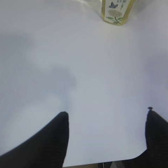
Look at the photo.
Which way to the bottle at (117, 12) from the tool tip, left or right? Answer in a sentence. The lateral correction needed for the bottle at (117, 12) is to the right.
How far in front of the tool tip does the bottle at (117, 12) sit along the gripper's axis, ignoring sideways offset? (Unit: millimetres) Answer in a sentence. The forward distance from the fingertips along the tool axis to the bottle at (117, 12) is 264 mm.
